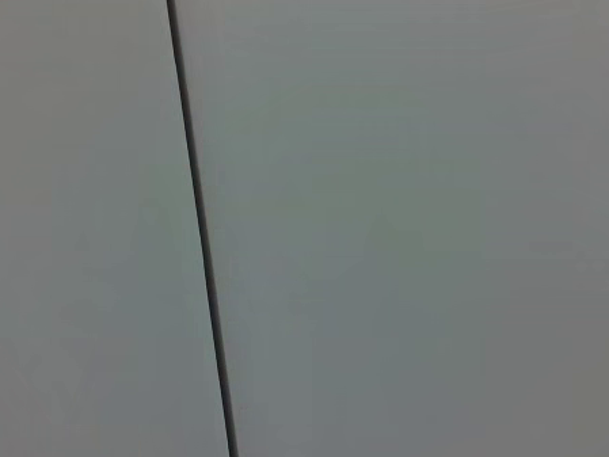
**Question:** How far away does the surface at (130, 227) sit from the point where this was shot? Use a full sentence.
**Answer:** The distance between the lens and the surface at (130, 227) is 33.4 cm.

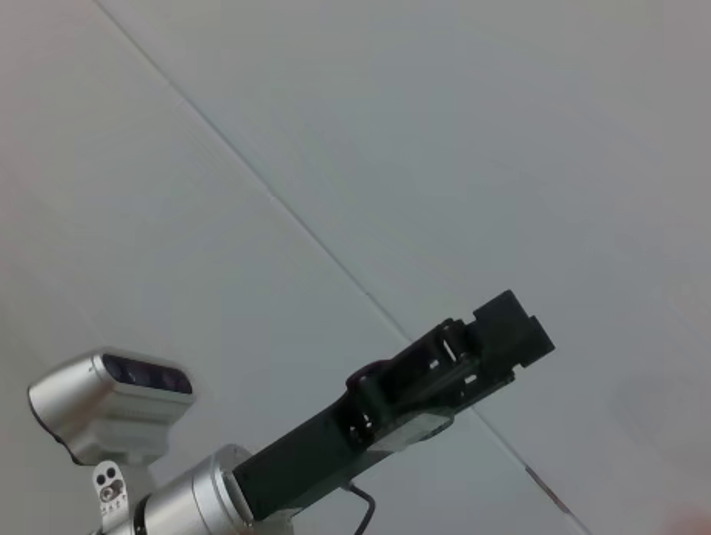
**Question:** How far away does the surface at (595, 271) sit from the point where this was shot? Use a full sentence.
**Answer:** The distance between the lens and the surface at (595, 271) is 57.3 cm.

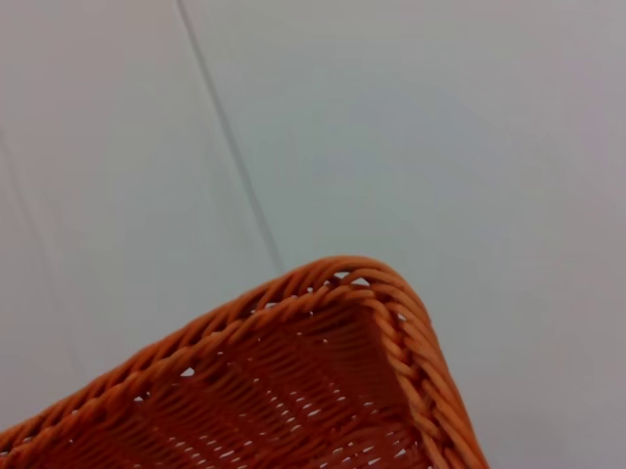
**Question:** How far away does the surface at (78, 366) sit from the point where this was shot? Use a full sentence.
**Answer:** The distance between the lens and the surface at (78, 366) is 62.1 cm.

